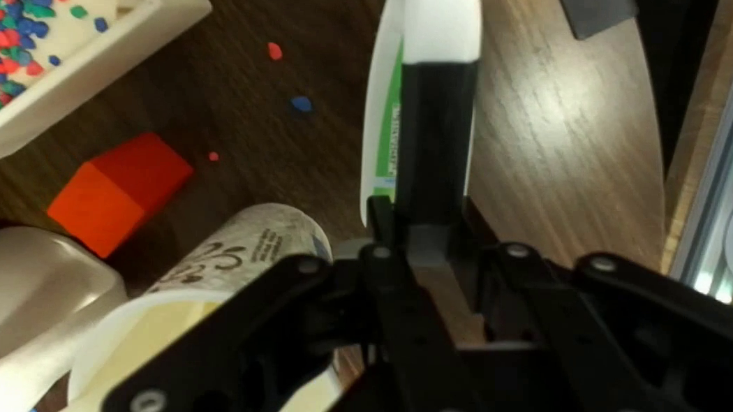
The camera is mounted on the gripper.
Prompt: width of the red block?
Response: 3.1cm

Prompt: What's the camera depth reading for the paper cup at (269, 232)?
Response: 21.0cm

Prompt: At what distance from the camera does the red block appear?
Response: 19.9cm

